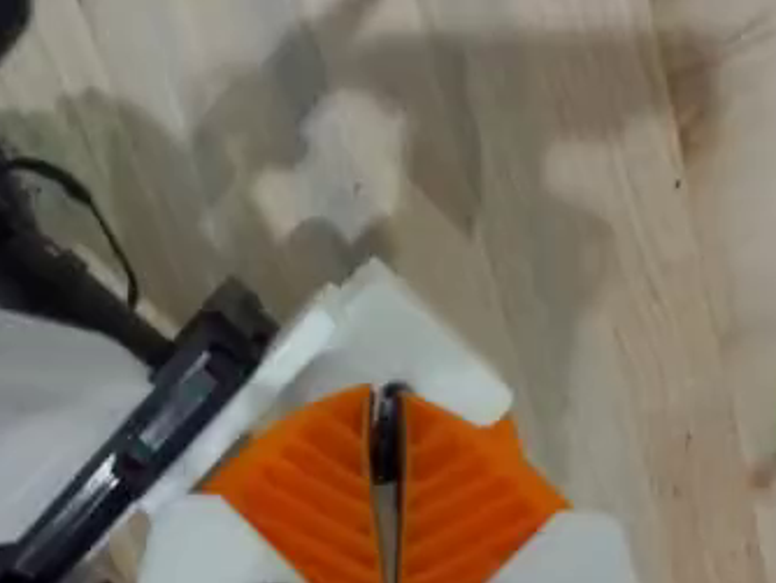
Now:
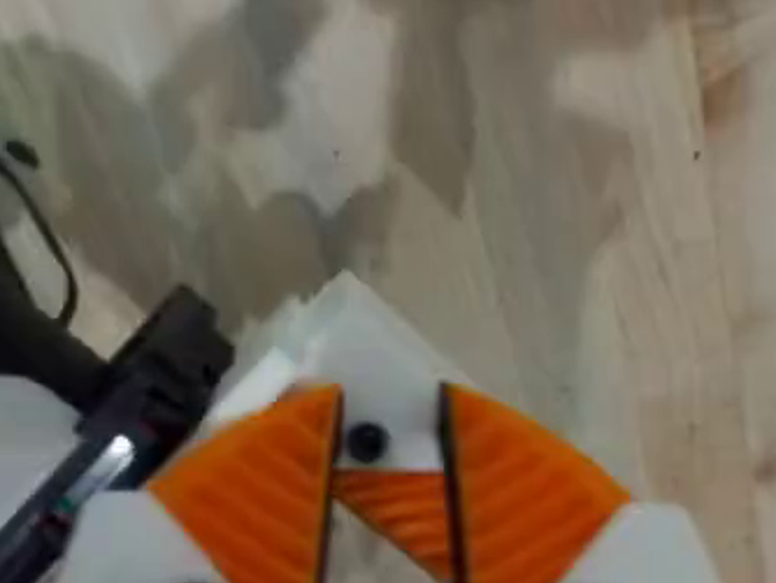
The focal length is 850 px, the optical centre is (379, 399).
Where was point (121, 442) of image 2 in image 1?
[190, 386]
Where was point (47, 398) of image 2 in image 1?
[124, 353]
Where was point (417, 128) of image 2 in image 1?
[428, 164]
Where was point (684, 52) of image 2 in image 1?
[662, 99]
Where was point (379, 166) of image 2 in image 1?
[395, 191]
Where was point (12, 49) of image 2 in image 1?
[72, 102]
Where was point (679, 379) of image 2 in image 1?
[673, 391]
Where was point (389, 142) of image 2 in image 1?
[403, 177]
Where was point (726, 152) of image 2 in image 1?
[704, 180]
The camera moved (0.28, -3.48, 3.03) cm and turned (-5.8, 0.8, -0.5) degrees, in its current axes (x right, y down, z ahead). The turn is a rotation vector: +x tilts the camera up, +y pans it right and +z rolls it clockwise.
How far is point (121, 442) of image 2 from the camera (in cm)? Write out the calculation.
Match in image 1: (190, 386)
Lens distortion: small
Without the rotation = (190, 386) rotated by (5.8, -0.8, 0.5) degrees = (177, 298)
Disparity in y = 298 − 442 = -144 px
Pixels from centre = 298 − 399 = -101 px
Depth = (focal length × move down − pixels from centre × move ahead) / disparity = (850 × (-3.48) − (-101) × 3.03) / (-144) = (-2958 − (-306.03)) / (-144) = -2651.97 / (-144) = 18.4 cm
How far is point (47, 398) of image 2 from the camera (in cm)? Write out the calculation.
Match in image 1: (124, 353)
Lens distortion: small
Without the rotation = (124, 353) rotated by (5.8, -0.8, 0.5) degrees = (109, 263)
Disparity in y = 263 − 398 = -135 px
Pixels from centre = 263 − 399 = -136 px
Depth = (focal length × move down − pixels from centre × move ahead) / disparity = (850 × (-3.48) − (-136) × 3.03) / (-135) = (-2958 − (-412.08)) / (-135) = -2545.92 / (-135) = 18.9 cm
